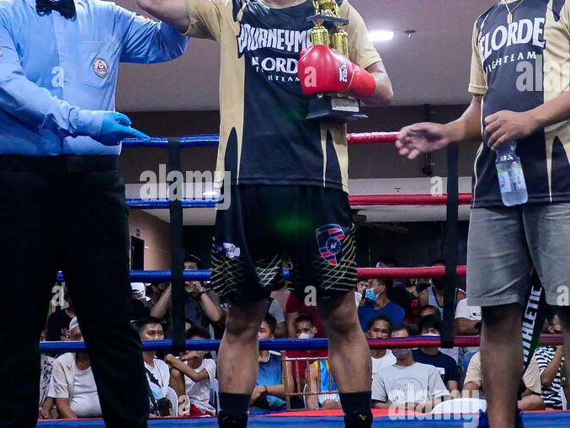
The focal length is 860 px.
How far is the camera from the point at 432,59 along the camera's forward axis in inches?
287

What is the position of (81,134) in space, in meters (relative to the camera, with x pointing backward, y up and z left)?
(-1.70, 0.16, 0.41)

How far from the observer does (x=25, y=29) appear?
1.85 metres

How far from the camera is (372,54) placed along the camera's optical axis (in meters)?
1.94

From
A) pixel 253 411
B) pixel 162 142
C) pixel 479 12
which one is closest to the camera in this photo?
pixel 162 142

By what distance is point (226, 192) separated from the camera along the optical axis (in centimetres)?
182

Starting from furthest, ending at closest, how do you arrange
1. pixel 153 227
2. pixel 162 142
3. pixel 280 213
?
pixel 153 227 > pixel 162 142 > pixel 280 213

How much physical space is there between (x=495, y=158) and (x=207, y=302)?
2747mm

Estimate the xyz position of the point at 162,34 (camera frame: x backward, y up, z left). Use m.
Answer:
(-1.98, 0.41, 0.28)

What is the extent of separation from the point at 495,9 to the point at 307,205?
64 cm

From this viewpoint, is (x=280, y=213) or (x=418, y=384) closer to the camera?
(x=280, y=213)

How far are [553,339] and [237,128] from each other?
1573mm

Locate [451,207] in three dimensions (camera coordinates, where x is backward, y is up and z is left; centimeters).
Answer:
(-293, 2, -54)

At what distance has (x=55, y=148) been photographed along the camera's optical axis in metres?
1.81

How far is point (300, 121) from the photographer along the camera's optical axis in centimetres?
182

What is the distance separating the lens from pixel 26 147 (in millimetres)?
1797

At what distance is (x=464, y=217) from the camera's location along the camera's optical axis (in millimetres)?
13282

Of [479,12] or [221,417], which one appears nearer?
[221,417]

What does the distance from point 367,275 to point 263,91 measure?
108cm

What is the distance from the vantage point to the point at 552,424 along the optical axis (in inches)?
105

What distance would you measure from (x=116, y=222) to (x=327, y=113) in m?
0.51

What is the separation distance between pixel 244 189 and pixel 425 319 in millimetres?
4280

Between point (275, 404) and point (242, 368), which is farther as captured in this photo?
point (275, 404)
